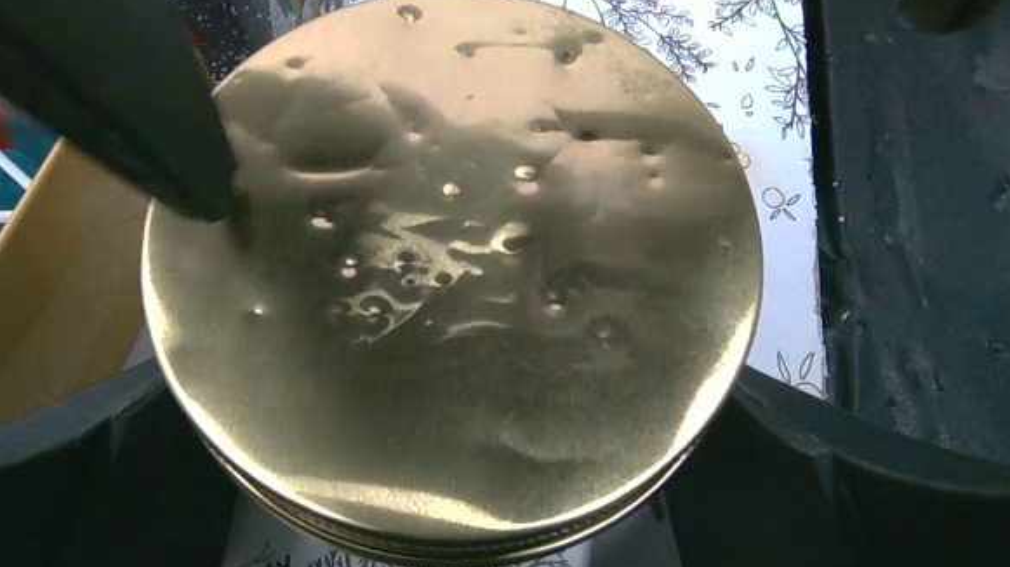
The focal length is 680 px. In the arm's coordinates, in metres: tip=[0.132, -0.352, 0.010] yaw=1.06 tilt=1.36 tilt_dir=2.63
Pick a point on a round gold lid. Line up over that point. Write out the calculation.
Round gold lid: pixel (465, 322)
Spot straight below the gripper: (451, 328)
Error right in the image ≈ 0.002 m
Error up in the image ≈ -0.023 m
Image right, in the arm's axes = (cos(yaw), sin(yaw)) = (cos(1.06), sin(1.06)) = (0.489, 0.872)
Image up, in the arm's axes = (-sin(yaw), cos(yaw)) = (-0.872, 0.489)
Move = error right × image right + error up × image up = 0.002 × (0.489, 0.872) + (-0.023) × (-0.872, 0.489) = (0.021, -0.010) m
Target = tip + move = (0.132, -0.352) + (0.021, -0.010) = (0.153, -0.362) m
Length of the move = √(0.021² + (-0.010)²) = 0.023 m
Lined up before the move (within 0.02 m)? 0.023 ≥ 0.02, so no
